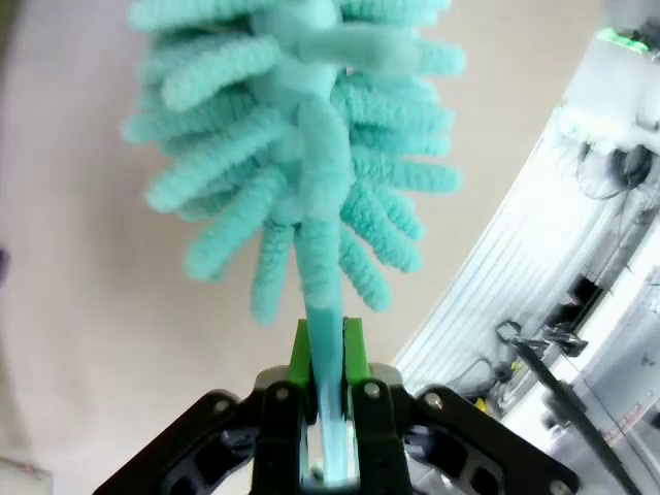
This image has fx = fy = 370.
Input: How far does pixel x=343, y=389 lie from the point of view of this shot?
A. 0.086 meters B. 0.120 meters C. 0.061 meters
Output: B.
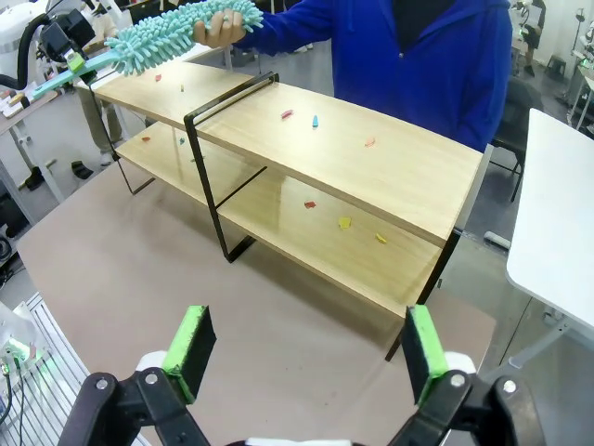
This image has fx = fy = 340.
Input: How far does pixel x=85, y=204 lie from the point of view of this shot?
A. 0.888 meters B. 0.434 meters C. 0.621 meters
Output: A.
